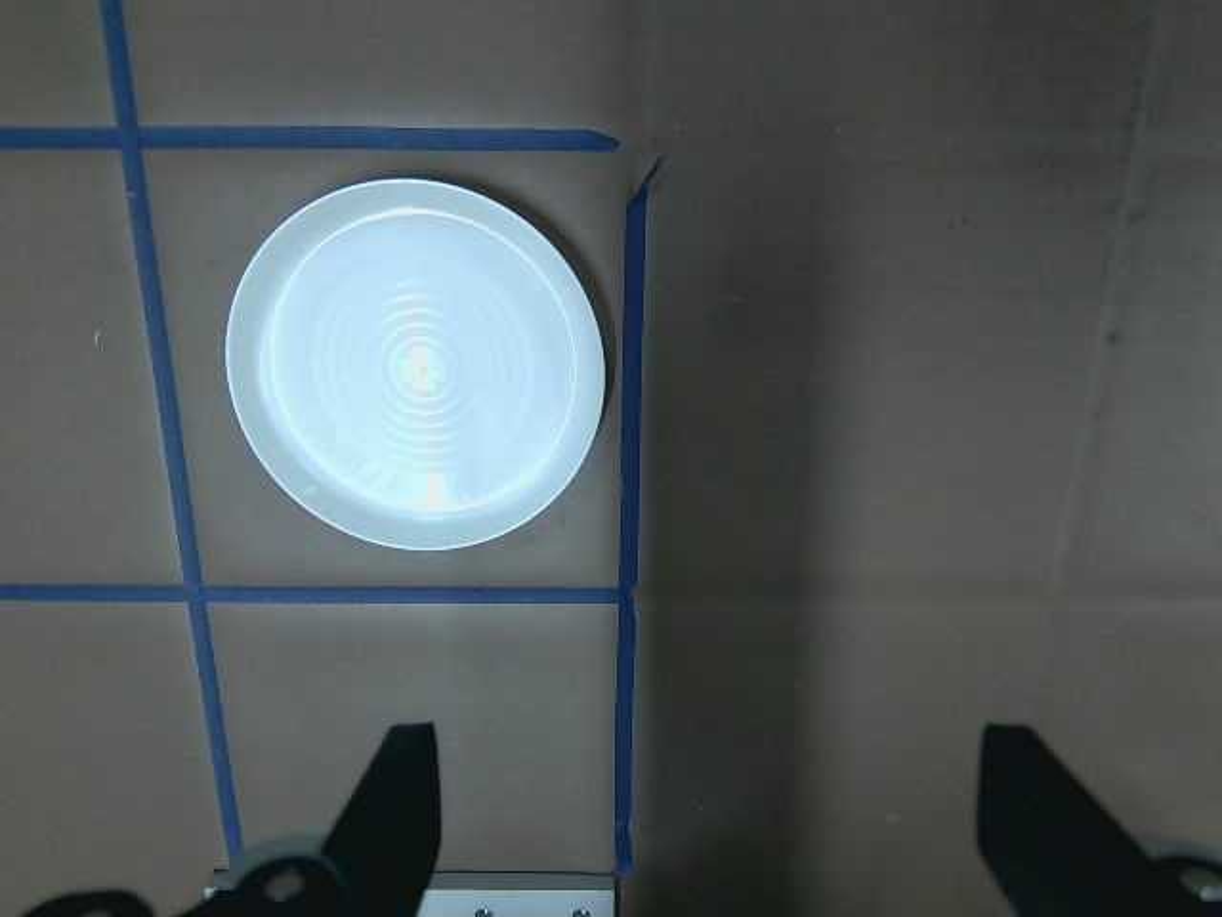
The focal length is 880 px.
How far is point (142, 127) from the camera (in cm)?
40.9
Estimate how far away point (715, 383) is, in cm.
44.5
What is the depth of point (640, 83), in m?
0.403
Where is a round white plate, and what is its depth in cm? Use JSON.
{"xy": [413, 348], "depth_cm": 43.6}
